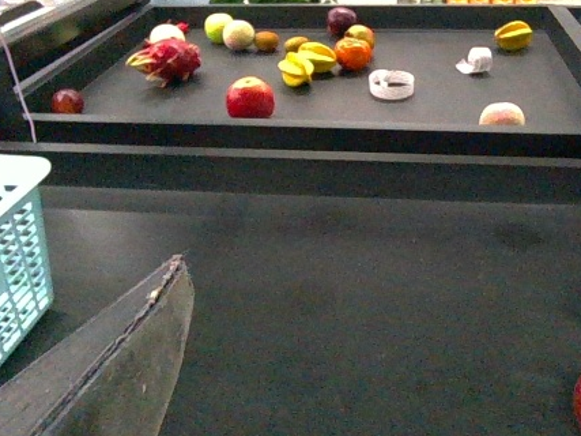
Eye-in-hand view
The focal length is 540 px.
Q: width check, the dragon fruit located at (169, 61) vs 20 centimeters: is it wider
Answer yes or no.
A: no
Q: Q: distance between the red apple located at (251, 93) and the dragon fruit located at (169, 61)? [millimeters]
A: 265 millimeters
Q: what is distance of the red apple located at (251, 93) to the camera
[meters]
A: 1.04 meters
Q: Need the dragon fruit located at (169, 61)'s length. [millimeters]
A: 137 millimeters
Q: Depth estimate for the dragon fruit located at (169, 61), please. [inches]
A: 47 inches
